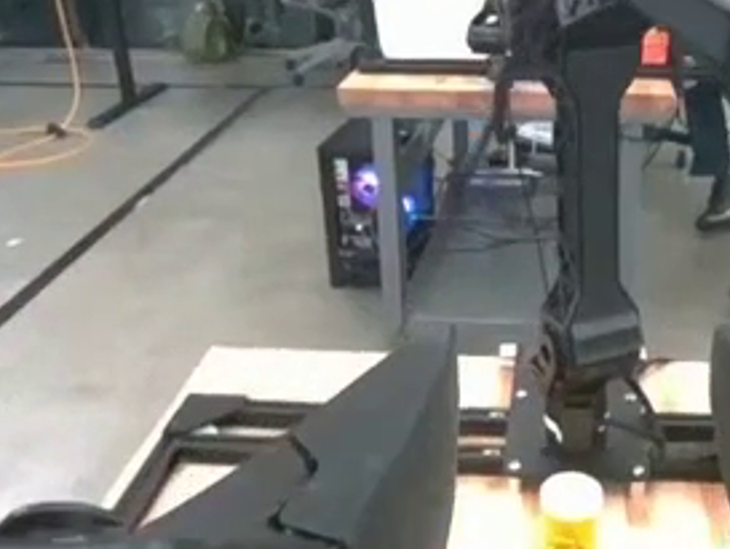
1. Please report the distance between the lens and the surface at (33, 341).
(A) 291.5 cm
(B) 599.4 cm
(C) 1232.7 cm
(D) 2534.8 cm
A
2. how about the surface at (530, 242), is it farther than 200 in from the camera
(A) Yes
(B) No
B
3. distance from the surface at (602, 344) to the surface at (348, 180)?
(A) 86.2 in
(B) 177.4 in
A
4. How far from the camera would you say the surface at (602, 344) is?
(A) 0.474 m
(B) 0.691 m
B
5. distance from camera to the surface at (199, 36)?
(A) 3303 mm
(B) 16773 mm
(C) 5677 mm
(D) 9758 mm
C
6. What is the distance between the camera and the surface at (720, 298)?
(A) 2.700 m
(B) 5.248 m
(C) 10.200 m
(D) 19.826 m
A
